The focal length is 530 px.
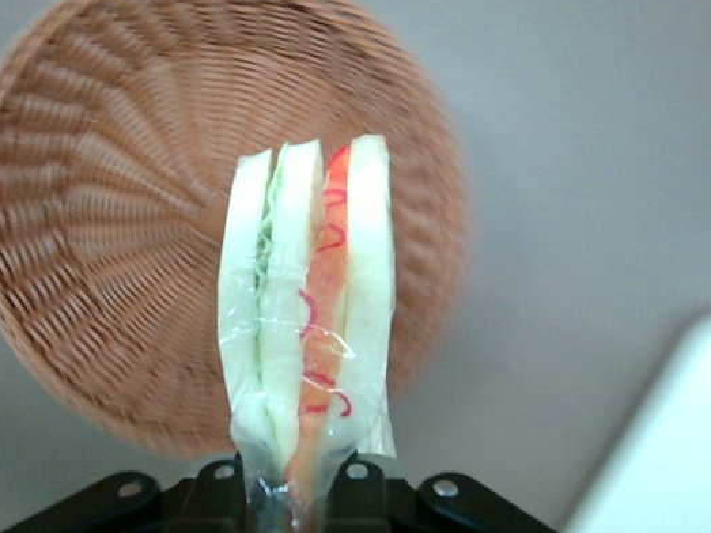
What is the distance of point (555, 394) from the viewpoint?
379mm

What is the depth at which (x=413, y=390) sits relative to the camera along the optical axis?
37.8 cm

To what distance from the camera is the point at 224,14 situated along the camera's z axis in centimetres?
29.9

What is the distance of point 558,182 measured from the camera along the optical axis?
1.148ft

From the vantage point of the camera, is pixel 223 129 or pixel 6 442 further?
pixel 6 442

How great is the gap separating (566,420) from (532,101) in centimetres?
22.5

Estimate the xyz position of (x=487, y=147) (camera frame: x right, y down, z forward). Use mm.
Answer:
(86, -78, 345)

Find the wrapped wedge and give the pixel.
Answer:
[310, 306]

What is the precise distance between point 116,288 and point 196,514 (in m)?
0.284

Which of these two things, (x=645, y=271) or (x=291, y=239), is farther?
(x=645, y=271)

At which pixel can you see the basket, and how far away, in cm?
[112, 199], 34.0 cm

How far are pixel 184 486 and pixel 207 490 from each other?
11 millimetres

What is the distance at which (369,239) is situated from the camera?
0.146 m

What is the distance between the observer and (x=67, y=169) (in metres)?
0.335

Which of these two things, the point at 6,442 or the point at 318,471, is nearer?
the point at 318,471

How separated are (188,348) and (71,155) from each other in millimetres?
147

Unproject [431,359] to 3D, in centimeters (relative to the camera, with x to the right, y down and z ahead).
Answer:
(5.4, 6.6, 37.4)

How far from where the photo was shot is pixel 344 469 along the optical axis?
0.388ft

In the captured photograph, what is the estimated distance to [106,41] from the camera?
30.0 centimetres
